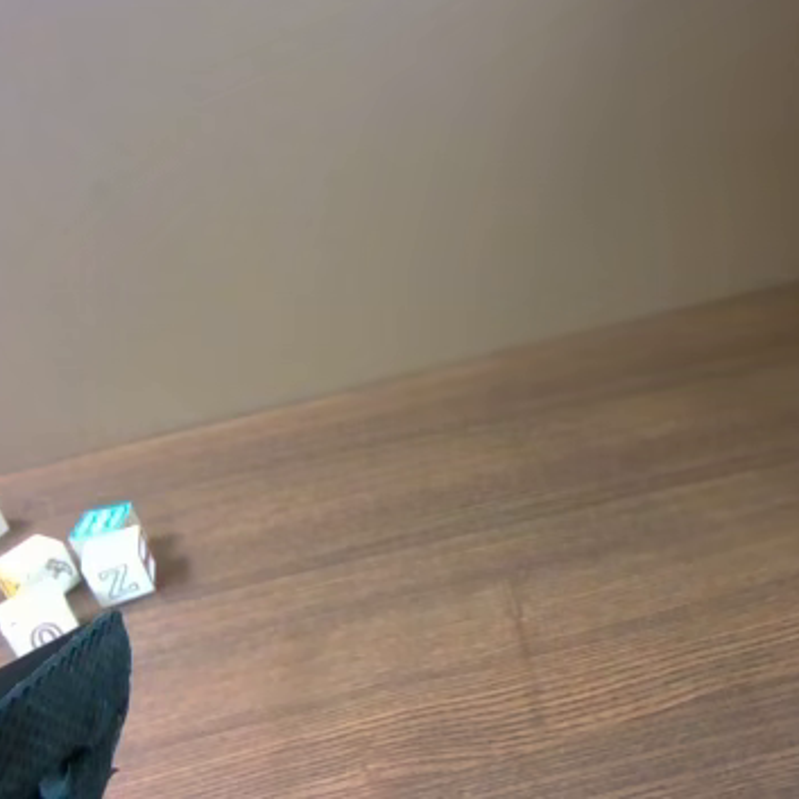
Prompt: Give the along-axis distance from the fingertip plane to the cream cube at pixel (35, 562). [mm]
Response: 266 millimeters

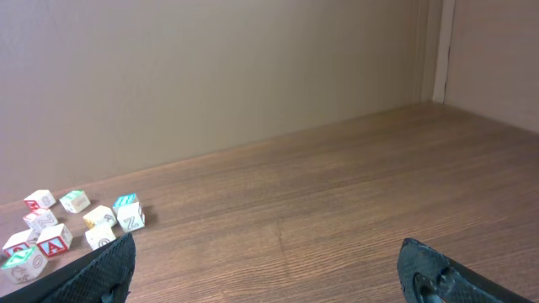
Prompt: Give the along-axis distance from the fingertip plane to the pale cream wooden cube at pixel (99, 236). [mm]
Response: 221 millimeters

